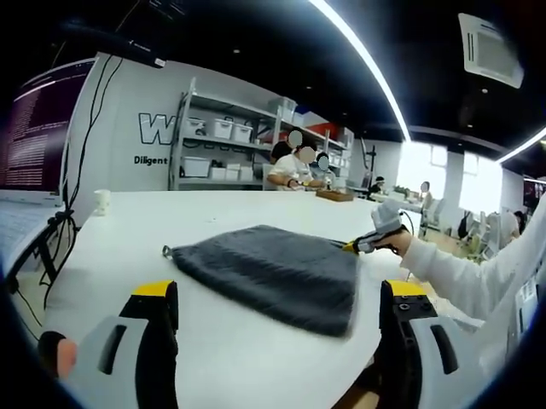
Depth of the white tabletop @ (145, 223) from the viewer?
1.5 ft.
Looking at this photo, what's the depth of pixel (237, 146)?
9.9 ft.
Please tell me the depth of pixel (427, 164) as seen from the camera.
13.7 ft.
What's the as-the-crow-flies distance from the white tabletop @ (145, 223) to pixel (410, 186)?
21.0 ft.
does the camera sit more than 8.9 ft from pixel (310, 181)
No.
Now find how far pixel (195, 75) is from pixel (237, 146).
4.9 ft.
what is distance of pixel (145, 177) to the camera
6.9 ft.
